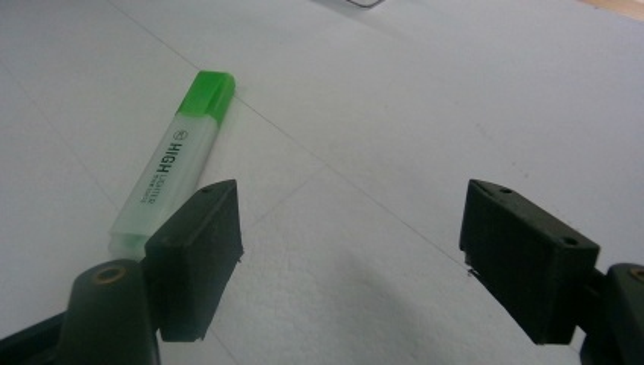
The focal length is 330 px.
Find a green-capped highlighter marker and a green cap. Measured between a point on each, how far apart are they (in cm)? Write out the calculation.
Green-capped highlighter marker: at (166, 186), depth ≈ 15.1 cm
Green cap: at (207, 101), depth ≈ 18.7 cm
Gap across the image ≈ 4.8 cm
Depth gap = 18.7 - 15.1 = 3.6 cm
Straight-line distance = √(gap across the image² + depth gap²) = √(4.8² + 3.6²) = 6.0 cm
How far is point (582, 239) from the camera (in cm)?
6.7
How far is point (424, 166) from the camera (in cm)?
18.1
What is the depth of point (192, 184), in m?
0.16
